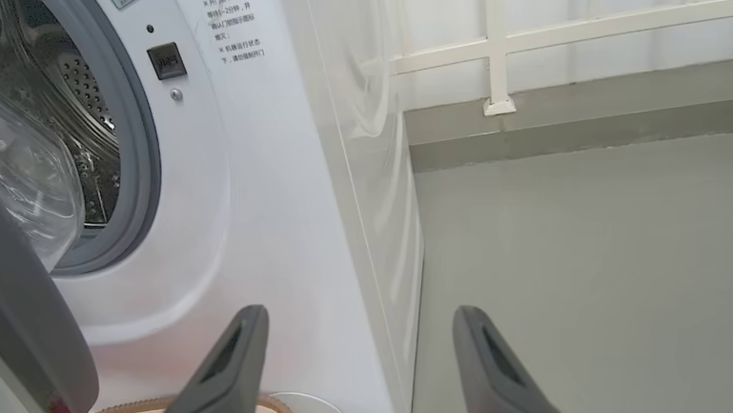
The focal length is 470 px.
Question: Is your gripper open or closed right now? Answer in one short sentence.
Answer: My gripper is open.

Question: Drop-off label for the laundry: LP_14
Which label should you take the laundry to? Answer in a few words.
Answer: Label LP_14

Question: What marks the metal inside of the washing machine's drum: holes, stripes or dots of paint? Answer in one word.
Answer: Holes

Question: Need depth of pixel (38, 301) from the camera. Measure in cm. Return JSON.
Answer: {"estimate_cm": 20.3}

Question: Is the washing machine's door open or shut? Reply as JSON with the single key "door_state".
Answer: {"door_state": "open"}

